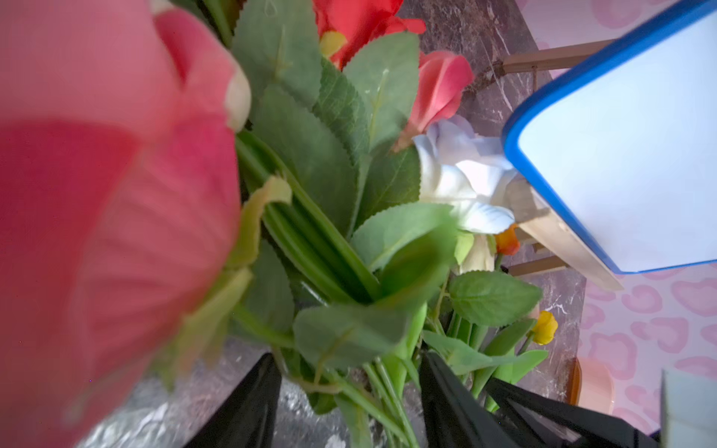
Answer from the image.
Which side of the fingers is the yellow tulip at (546,325) on, and how far over? (Unit: inches)
Answer: right: 9.9 inches
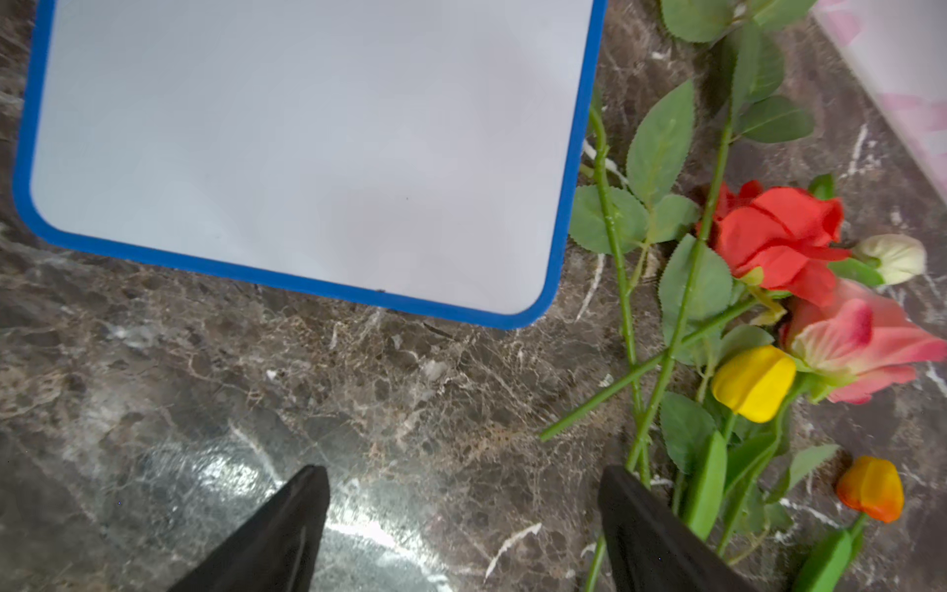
Which side of the fingers is the blue-framed whiteboard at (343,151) on, and how far over? (Unit: inches)
Answer: left: 1.8 inches
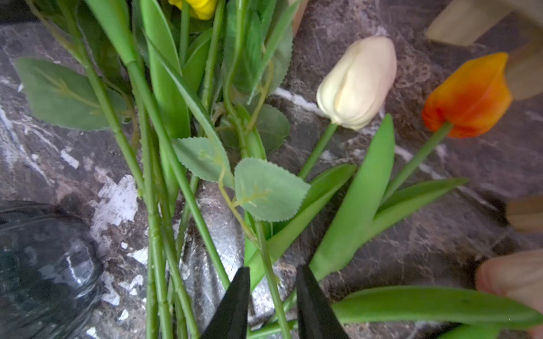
Which side of the fingers is the stem at (404,177) on, and how far over? (Unit: inches)
Answer: right: 3.1 inches
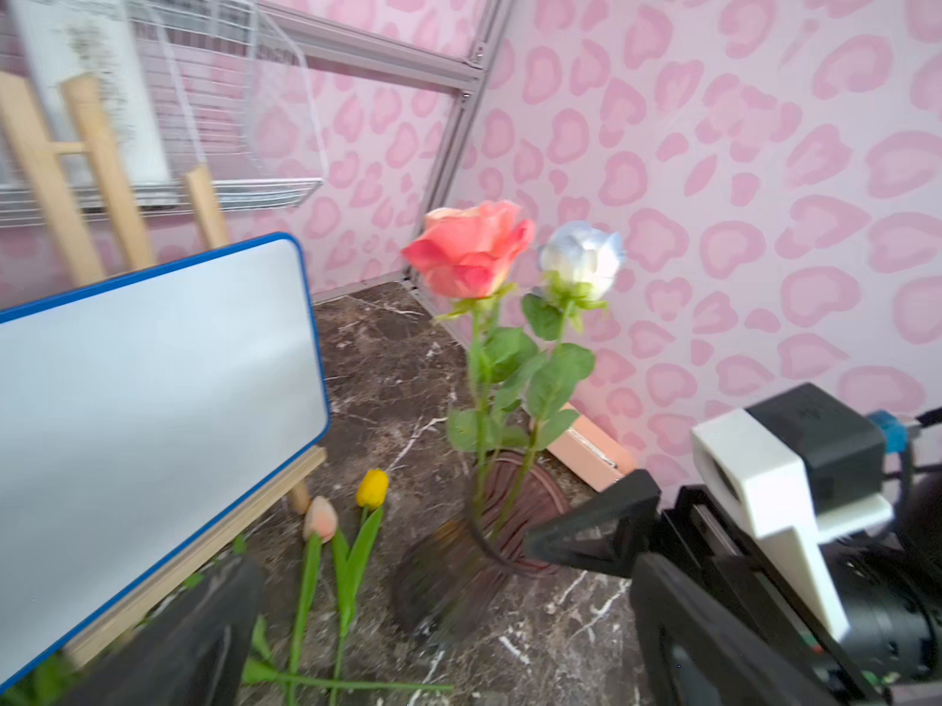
Which side of the fingers is the blue-framed whiteboard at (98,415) on, and how far over? (Unit: inches)
Answer: left: 8.8 inches
